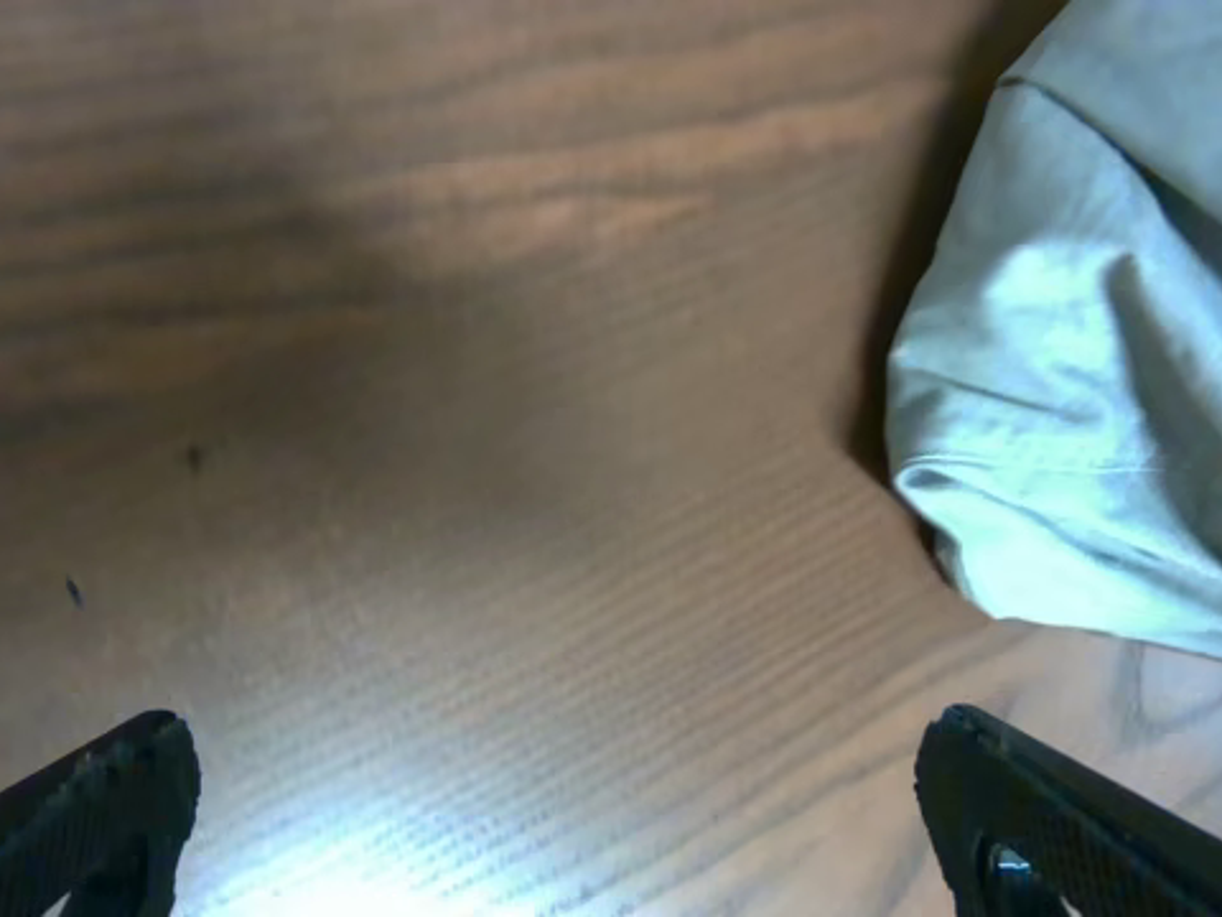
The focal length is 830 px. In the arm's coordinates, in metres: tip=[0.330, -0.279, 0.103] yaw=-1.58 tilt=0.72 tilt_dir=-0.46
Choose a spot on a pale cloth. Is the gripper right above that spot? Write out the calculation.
Pale cloth: at (1129, 360)
Where the gripper would land: (390, 679)
Offset right in the picture: about 0.208 m
Offset up in the picture: about 0.092 m
Picture right, in the arm's axes = (cos(yaw), sin(yaw)) = (cos(-1.58), sin(-1.58)) = (-0.009, -1.000)
Picture up, in the arm's axes = (-sin(yaw), cos(yaw)) = (1.000, -0.009)
Move = offset right * picture right + offset up * picture up = 0.208 * (-0.009, -1.000) + 0.092 * (1.000, -0.009) = (0.090, -0.209) m
Target = tip + move = (0.330, -0.279) + (0.090, -0.209) = (0.420, -0.488) m
Length of the move = sqrt(0.090^2 + (-0.209)^2) = 0.228 m
Lined up (within 0.02 m)? 0.228 >= 0.02, so no
